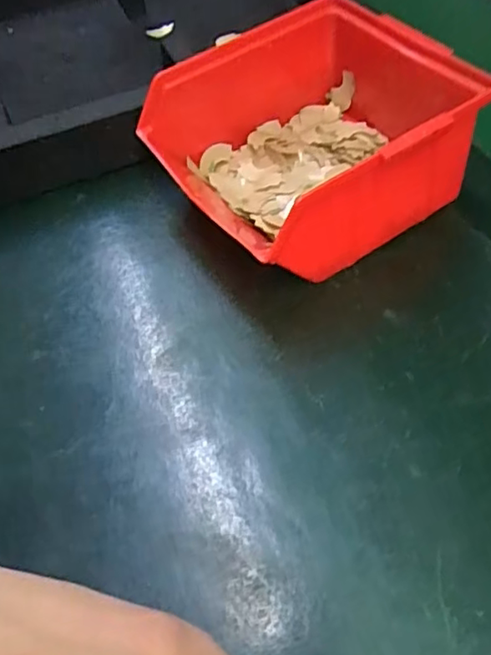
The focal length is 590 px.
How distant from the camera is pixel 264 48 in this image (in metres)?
0.30

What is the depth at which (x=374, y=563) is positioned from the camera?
0.21 meters

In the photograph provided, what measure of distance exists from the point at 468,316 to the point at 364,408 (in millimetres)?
68

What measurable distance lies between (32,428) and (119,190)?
5.73 inches

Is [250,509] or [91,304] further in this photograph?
[91,304]

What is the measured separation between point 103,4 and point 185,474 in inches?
14.01

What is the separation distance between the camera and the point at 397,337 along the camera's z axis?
26.3 centimetres

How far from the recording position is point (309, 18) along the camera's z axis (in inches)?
11.86

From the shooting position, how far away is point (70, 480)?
237 mm

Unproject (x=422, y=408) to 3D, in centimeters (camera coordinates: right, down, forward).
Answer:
(7.3, 3.3, 24.3)

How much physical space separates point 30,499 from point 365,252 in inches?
7.13

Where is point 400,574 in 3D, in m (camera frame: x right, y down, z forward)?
(0.054, 0.086, 0.207)

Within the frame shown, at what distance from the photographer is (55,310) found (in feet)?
0.95

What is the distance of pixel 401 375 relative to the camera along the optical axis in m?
0.25

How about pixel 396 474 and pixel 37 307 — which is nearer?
pixel 396 474

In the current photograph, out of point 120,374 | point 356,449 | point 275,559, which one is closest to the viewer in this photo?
point 275,559

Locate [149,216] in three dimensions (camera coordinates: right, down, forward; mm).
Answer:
(-53, -60, 324)

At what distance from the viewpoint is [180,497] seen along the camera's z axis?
0.752ft

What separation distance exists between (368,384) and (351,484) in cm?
4.4

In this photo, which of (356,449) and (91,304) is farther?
(91,304)

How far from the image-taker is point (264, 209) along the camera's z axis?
303mm

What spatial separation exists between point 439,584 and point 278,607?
0.06 meters

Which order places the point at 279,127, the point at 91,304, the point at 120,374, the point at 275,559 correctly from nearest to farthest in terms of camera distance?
the point at 275,559 < the point at 120,374 < the point at 91,304 < the point at 279,127
